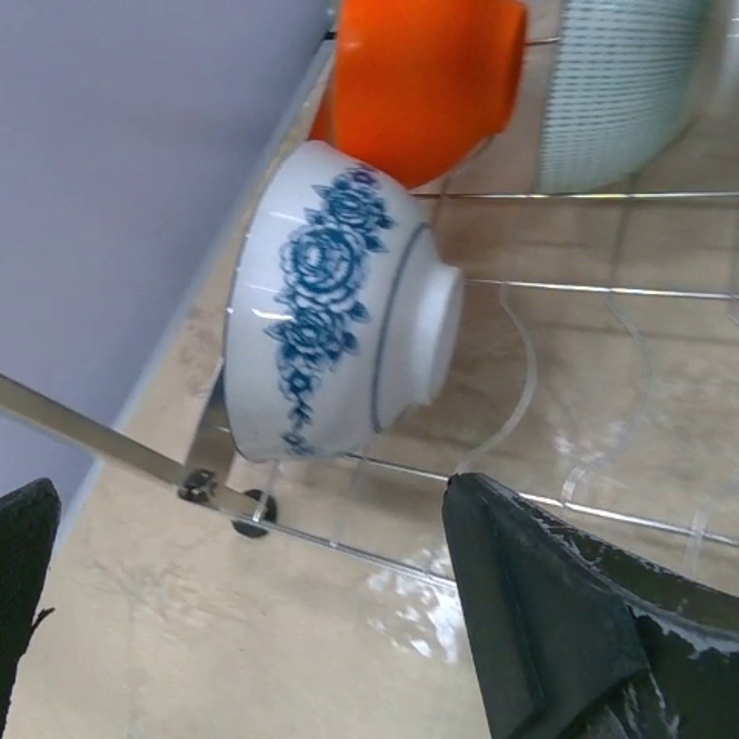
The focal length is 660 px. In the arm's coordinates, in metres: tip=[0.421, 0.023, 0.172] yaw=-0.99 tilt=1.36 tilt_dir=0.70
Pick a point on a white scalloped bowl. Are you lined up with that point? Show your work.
White scalloped bowl: pixel (347, 291)
Where the gripper would land if lowered vertically: (461, 598)
Error right in the picture ≈ 0.013 m (measured parallel to the ground, though from here the point appears left of the landing spot)
Error up in the picture ≈ 0.065 m
Picture right, in the arm's axes = (cos(yaw), sin(yaw)) = (cos(-0.99), sin(-0.99)) = (0.549, -0.836)
Picture up, in the arm's axes = (-sin(yaw), cos(yaw)) = (0.836, 0.549)
Move = error right * picture right + error up * picture up = 0.013 * (0.549, -0.836) + 0.065 * (0.836, 0.549) = (0.061, 0.025) m
Goal = tip + move = (0.421, 0.023) + (0.061, 0.025) = (0.482, 0.048) m
Distance to move = sqrt(0.061^2 + 0.025^2) = 0.066 m
Lined up (within 0.02 m)? 0.066 >= 0.02, so no
